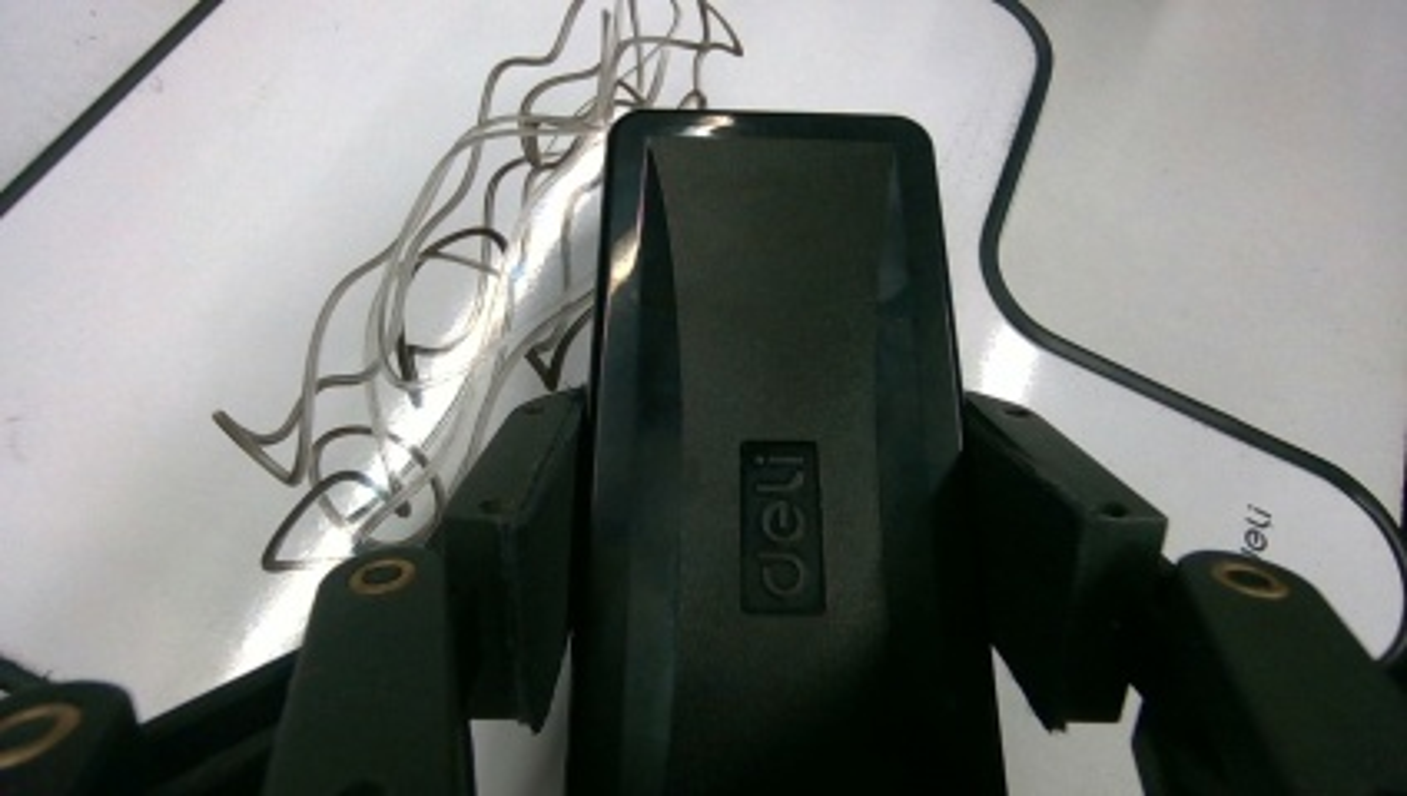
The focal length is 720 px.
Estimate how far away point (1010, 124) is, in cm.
15.3
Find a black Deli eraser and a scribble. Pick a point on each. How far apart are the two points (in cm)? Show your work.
Black Deli eraser: at (771, 432), depth ≈ 8.0 cm
Scribble: at (449, 300), depth ≈ 12.4 cm
Offset across the image ≈ 5.5 cm
Depth offset = 12.4 - 8.0 = 4.4 cm
Distance = √(offset across the image² + depth offset²) = √(5.5² + 4.4²) = 7.0 cm
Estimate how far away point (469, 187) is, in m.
0.132
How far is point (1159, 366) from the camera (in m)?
0.137
